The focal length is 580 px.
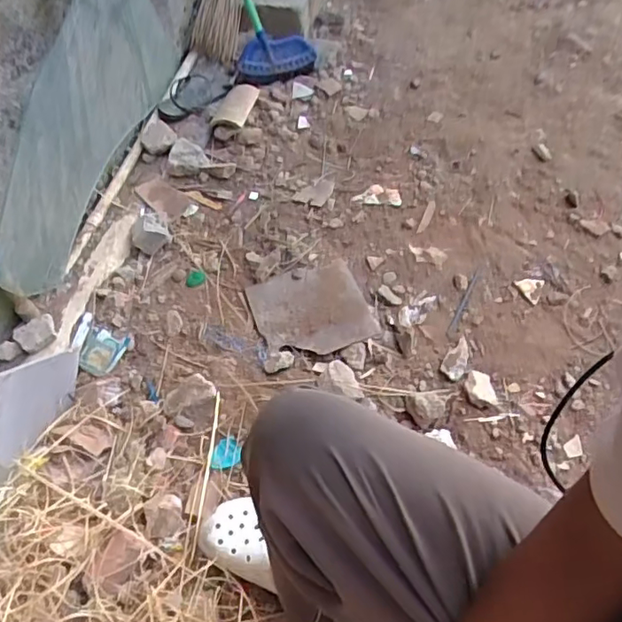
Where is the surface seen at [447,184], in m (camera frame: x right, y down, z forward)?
(0.332, -0.306, 1.402)

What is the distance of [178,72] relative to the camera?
1.579 m

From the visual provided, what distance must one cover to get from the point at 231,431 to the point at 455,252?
60.0cm

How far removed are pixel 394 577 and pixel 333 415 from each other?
0.136 metres

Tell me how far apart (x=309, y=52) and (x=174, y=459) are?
4.284 ft

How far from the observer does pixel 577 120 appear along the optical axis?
1506 mm

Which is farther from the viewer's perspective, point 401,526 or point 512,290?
point 512,290

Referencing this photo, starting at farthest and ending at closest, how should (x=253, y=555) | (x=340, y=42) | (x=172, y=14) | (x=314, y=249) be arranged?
(x=340, y=42) > (x=172, y=14) > (x=314, y=249) > (x=253, y=555)

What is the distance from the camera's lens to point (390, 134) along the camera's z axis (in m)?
1.452

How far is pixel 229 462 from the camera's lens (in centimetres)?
93.3

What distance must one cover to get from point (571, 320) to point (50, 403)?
37.63 inches

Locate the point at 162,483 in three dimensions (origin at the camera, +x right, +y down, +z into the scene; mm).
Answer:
(-234, 272, 913)

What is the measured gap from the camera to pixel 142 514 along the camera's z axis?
2.882 ft

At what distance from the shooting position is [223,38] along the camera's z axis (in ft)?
5.291

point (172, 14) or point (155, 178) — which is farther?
point (172, 14)

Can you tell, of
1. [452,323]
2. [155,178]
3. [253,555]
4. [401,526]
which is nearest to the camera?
[401,526]

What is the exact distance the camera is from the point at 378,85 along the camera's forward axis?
1.627 m

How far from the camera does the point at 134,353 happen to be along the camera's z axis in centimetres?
108.1

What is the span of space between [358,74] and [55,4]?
0.864m

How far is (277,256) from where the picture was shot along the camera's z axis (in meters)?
1.178

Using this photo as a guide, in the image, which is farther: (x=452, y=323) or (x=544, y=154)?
(x=544, y=154)

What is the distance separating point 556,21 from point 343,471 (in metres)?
1.917

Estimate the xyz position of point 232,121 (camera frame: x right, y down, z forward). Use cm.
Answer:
(-19.1, -46.0, 140.5)
